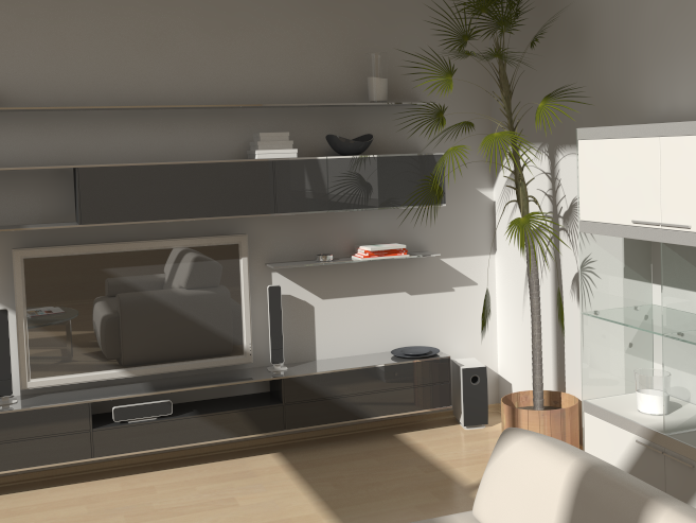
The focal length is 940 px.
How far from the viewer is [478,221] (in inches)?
231

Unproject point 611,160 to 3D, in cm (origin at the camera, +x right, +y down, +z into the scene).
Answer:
(113, -43, 396)

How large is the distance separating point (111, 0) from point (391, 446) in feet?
9.53

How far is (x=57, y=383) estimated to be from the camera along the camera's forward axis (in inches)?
200

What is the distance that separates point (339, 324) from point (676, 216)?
252 centimetres

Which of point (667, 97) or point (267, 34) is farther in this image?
point (267, 34)

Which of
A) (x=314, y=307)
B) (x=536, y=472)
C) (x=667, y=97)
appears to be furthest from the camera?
(x=314, y=307)

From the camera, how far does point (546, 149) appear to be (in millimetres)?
5235

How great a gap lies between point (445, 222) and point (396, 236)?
13.2 inches

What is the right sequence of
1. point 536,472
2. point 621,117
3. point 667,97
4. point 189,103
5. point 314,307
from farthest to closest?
point 314,307 → point 189,103 → point 621,117 → point 667,97 → point 536,472

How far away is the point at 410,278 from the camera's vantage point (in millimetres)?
5767

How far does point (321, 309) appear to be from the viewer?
221 inches

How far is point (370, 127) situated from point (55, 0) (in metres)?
1.87

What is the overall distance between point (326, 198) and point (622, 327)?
1.77m

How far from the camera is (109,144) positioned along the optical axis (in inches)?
202

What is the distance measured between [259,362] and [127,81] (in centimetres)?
174

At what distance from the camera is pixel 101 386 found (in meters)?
5.23

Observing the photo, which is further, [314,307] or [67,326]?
[314,307]

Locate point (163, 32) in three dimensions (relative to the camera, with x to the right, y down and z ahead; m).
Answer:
(-1.01, -1.25, 5.16)

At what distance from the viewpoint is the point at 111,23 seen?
507 cm

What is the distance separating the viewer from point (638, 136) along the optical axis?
12.4 feet

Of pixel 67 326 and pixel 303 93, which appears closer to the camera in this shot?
pixel 67 326

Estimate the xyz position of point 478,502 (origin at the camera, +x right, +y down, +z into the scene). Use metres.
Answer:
(0.38, 0.70, 2.78)
